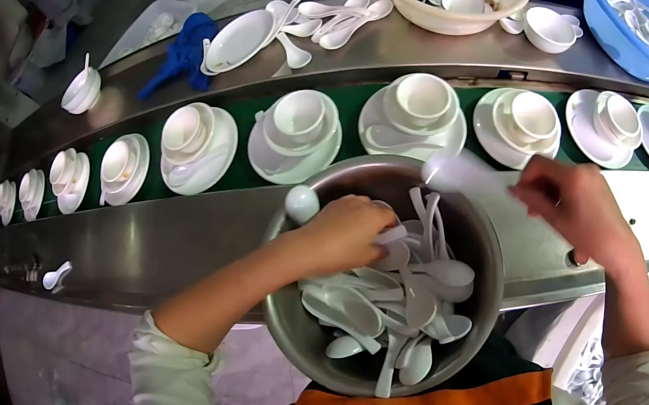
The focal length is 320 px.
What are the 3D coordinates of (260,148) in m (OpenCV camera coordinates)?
(-0.105, -0.087, 0.511)

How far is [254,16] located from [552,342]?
98.7 centimetres

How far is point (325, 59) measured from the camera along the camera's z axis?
0.516 m

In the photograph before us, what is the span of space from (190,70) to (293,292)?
473mm

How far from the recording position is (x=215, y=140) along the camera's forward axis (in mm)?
542

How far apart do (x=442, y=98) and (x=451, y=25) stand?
13.9 cm

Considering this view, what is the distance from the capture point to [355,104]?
53.7cm

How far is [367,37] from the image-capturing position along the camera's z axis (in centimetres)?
53.0

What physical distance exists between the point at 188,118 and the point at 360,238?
0.406 m

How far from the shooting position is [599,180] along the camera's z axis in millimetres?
181

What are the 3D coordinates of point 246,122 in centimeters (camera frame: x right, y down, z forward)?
(-14.3, -14.2, 55.5)

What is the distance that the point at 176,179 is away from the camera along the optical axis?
536 mm

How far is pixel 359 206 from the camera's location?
0.319 metres

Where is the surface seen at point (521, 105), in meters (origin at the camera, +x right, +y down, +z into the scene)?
(0.279, -0.149, 0.393)

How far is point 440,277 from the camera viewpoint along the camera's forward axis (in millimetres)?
314

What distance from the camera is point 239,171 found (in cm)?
51.6

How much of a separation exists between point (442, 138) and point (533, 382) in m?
0.364

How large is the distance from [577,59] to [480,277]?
503mm
